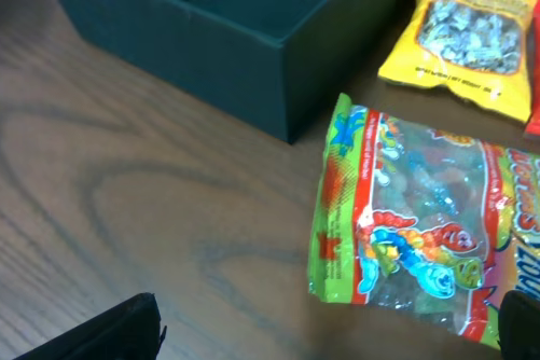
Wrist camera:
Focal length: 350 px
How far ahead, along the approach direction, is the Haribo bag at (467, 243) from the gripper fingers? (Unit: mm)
The Haribo bag at (467, 243): 81mm.
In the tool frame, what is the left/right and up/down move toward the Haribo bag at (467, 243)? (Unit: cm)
It's 7cm to the right and 3cm down.
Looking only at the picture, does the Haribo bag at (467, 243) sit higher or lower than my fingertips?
In the picture, the Haribo bag at (467, 243) appears higher than the fingertips.
